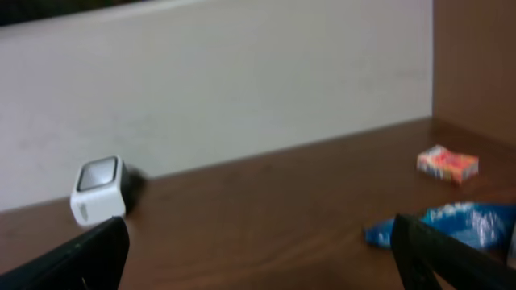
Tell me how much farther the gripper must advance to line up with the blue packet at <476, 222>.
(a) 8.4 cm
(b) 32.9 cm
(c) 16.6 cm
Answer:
c
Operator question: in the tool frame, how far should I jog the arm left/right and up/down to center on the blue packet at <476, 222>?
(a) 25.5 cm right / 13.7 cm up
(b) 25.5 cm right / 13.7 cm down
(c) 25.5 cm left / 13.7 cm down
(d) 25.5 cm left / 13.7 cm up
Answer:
b
